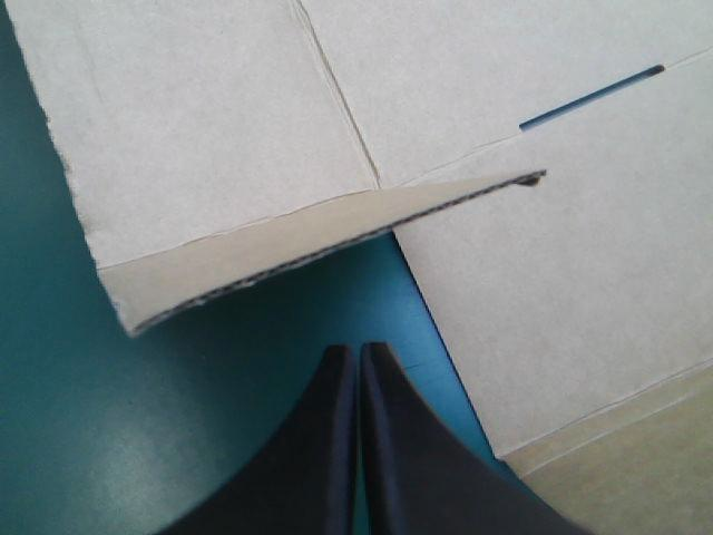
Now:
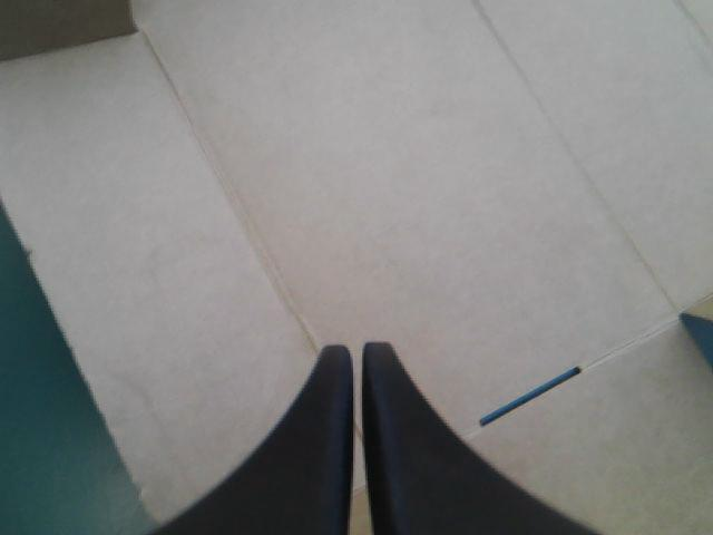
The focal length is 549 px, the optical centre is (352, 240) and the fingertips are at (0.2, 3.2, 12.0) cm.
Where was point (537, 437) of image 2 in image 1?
[598, 147]
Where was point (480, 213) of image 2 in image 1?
out of view
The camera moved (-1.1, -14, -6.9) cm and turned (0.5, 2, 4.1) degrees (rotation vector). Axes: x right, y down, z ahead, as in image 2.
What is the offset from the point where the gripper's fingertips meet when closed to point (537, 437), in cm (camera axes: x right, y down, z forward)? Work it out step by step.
Match in image 1: (598, 147)
Lens distortion: small
Without the rotation = (598, 147) rotated by (-0.5, -2, -4.1) degrees = (568, 137)
Shift in y = 137 − 437 = -300 px
Pixels from centre = 137 − 240 = -103 px
Depth = (focal length × move down − pixels from centre × move ahead) / shift = (549 × (-14) − (-103) × (-6.9)) / (-300) = (-7686 − 710.7) / (-300) = -8396.7 / (-300) = 28.0 cm
Right of the camera = (x − centre x) × depth / focal length = (537 − 352) × 28.0 / 549 = 9.4 cm
Down from the camera = (y − centre y) × depth / focal length = (437 − 240) × 28.0 / 549 = 10.0 cm
Offset = (right, down, depth) − fingertips = (9.4, 10.0, 28.0) − (0.2, 3.2, 12.0) = (9.2, 6.8, 16.0) cm
Between the fingers? no
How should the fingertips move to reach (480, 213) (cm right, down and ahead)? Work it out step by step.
Match in image 1: out of view, so can't triangulate
Estimated depth ≈ 30.3 cm
Right of the camera = (x − centre x) × depth / focal length = (480 − 352) × 30.3 / 549 = 7.1 cm
Down from the camera = (y − centre y) × depth / focal length = (213 − 240) × 30.3 / 549 = -1.5 cm
Offset = (right, down, depth) − fingertips = (7.1, -1.5, 30.3) − (0.2, 3.2, 12.0) = (6.9, -4.7, 18.3) cm
Between the fingers? no
